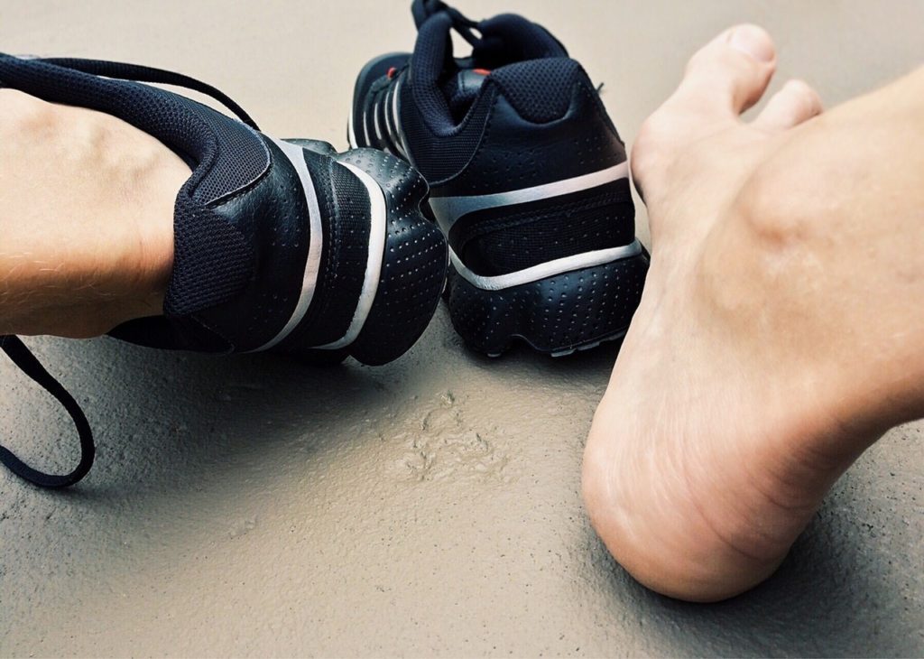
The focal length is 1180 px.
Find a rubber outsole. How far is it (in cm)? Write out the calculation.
Position in the image: (549, 310)
Opposite edges: (454, 322), (641, 295)
Apparent span = √((641 − 454)² + (322 − 295)²) = 189 px
Physical span ≈ 7.6 cm
Distance from the camera = focal length × physical span ÷ apparent span = 1180 × 7.6 ÷ 189 = 47.4 cm
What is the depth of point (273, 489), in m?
0.445
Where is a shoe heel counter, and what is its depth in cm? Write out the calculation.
Position in the image: (540, 179)
Opposite edges: (483, 273), (593, 88)
Apparent span = √((593 − 483)² + (273 − 88)²) = 215 px
Physical span ≈ 8.8 cm
Distance from the camera = focal length × physical span ÷ apparent span = 1180 × 8.8 ÷ 215 = 48.3 cm
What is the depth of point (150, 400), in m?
0.480
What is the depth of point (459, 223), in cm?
49.8
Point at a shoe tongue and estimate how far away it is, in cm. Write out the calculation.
Position in the image: (513, 41)
Opposite edges: (473, 47), (560, 41)
Apparent span = √((560 − 473)² + (47 − 41)²) = 87 px
Physical span ≈ 4.1 cm
Distance from the camera = focal length × physical span ÷ apparent span = 1180 × 4.1 ÷ 87 = 55.6 cm
